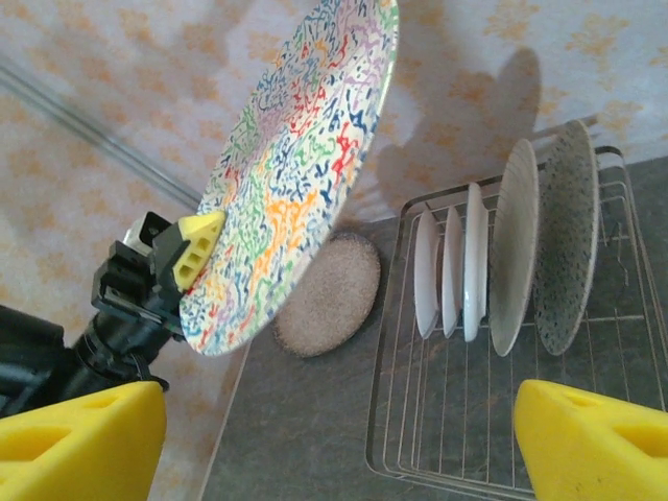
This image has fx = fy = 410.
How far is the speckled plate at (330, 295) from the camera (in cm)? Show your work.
Physical size ≈ 25.8 cm
Edge pixels: (296, 354), (371, 242)
Size in the image = sqrt((371 - 296)^2 + (354 - 242)^2) = 135 px
Depth = focal length * physical size / size in the image = 410 * 25.8 / 135 = 78.4 cm
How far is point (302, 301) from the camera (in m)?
0.85
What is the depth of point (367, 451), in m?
0.60
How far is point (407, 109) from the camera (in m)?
0.59
